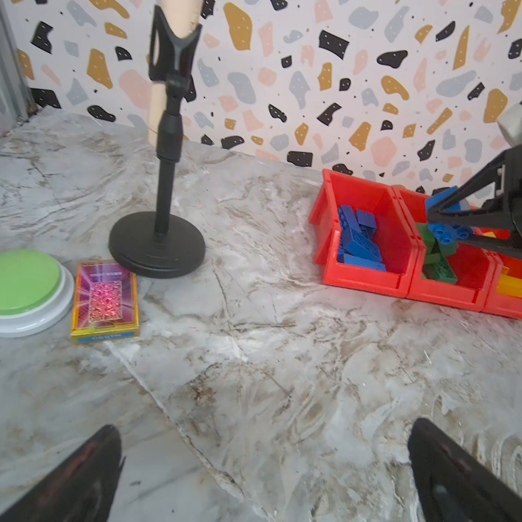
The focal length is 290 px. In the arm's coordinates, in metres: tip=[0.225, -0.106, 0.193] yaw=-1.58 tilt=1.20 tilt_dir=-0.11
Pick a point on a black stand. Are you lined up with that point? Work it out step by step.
Black stand: pixel (156, 246)
Going straight down, the gripper lands at: (203, 511)
Offset right in the image ≈ -0.086 m
Offset up in the image ≈ 0.230 m
Image right, in the arm's axes = (cos(yaw), sin(yaw)) = (cos(-1.58), sin(-1.58)) = (-0.009, -1.000)
Image up, in the arm's axes = (-sin(yaw), cos(yaw)) = (1.000, -0.009)
Move = offset right × image right + offset up × image up = -0.086 × (-0.009, -1.000) + 0.230 × (1.000, -0.009) = (0.231, 0.084) m
Goal = tip + move = (0.225, -0.106) + (0.231, 0.084) = (0.456, -0.022) m
Length of the move = √(0.231² + 0.084²) = 0.246 m
Lined up (within 0.02 m)? 0.246 ≥ 0.02, so no
